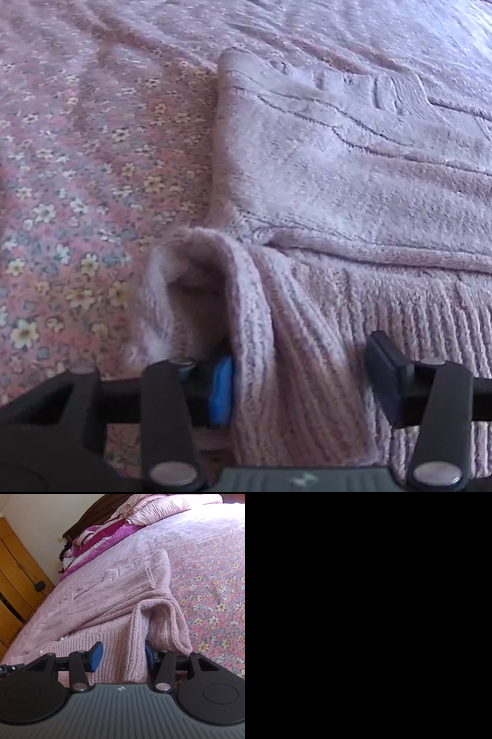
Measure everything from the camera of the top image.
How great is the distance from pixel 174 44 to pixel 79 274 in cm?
26.4

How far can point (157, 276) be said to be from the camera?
0.151m

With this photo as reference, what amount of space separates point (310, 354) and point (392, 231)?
0.309 feet

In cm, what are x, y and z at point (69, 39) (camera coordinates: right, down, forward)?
(-16.7, -18.5, 36.3)

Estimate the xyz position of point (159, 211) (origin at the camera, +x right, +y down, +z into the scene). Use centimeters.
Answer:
(-4.0, -1.6, 20.8)

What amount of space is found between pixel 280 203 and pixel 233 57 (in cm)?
13.5

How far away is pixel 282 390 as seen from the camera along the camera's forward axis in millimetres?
134

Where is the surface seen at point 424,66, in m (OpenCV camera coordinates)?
(0.180, -0.187, 0.415)

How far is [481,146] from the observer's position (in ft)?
0.853

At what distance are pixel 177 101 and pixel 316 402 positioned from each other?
0.712 feet

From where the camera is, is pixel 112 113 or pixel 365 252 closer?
pixel 365 252

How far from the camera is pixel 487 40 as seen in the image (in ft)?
2.004

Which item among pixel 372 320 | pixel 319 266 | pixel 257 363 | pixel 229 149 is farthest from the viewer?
pixel 229 149

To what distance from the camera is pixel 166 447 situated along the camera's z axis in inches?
2.73

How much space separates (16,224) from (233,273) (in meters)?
0.111

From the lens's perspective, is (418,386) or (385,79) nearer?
(418,386)

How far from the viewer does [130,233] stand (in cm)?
19.6

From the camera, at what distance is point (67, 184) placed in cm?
21.2

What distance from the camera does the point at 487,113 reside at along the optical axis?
33.9 centimetres

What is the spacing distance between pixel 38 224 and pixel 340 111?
0.175m

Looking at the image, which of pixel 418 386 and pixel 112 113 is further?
pixel 112 113

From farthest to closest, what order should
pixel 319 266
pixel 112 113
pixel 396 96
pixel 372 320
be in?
pixel 396 96 → pixel 112 113 → pixel 319 266 → pixel 372 320

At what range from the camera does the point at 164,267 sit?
152 mm
